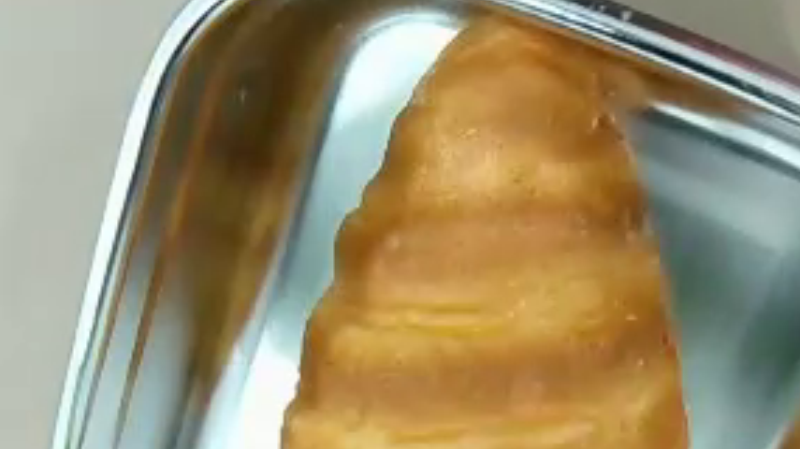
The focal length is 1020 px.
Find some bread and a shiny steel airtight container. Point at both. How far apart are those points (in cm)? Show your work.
Bread: at (489, 397), depth ≈ 14.6 cm
Shiny steel airtight container: at (167, 203), depth ≈ 13.9 cm
Gap across the image ≈ 5.3 cm
Depth gap = 14.6 - 13.9 = 0.7 cm
Straight-line distance = √(gap across the image² + depth gap²) = √(5.3² + 0.7²) = 5.3 cm
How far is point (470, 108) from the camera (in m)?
0.15
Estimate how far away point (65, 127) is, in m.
0.19
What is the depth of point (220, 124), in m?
0.14
